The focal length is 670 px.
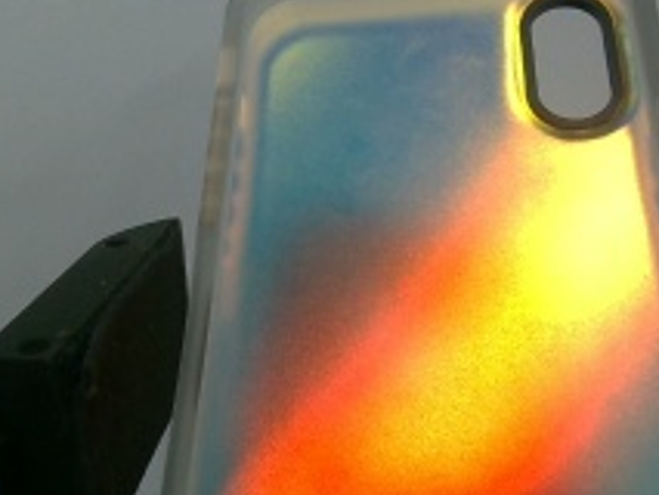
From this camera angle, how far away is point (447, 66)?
97 millimetres

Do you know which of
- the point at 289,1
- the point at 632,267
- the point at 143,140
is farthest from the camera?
the point at 143,140

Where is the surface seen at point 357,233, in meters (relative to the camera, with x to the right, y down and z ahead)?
(0.004, -0.002, 0.092)

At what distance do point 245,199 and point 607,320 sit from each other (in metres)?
0.05

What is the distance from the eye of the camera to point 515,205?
89 millimetres

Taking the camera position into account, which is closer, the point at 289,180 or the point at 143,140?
the point at 289,180

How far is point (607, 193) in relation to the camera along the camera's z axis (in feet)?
0.28

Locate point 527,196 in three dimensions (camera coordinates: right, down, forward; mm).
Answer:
(27, -7, 89)

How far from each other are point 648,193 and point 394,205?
0.03 m

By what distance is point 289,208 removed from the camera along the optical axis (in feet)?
0.31

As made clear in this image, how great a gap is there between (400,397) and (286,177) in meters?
0.04

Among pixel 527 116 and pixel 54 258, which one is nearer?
pixel 527 116

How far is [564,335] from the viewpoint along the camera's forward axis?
82 millimetres

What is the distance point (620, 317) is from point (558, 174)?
0.067 feet

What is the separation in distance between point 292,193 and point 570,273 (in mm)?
40

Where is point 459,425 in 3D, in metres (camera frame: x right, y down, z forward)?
(0.016, 0.022, 0.080)

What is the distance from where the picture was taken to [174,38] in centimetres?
22.6

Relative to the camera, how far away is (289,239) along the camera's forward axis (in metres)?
0.09

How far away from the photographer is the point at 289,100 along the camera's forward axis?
0.10 m

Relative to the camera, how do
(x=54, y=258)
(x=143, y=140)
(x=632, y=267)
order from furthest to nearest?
1. (x=143, y=140)
2. (x=54, y=258)
3. (x=632, y=267)

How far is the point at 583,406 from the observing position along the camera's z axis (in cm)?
7.8

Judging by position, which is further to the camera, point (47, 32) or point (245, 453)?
point (47, 32)

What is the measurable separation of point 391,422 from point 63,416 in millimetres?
37
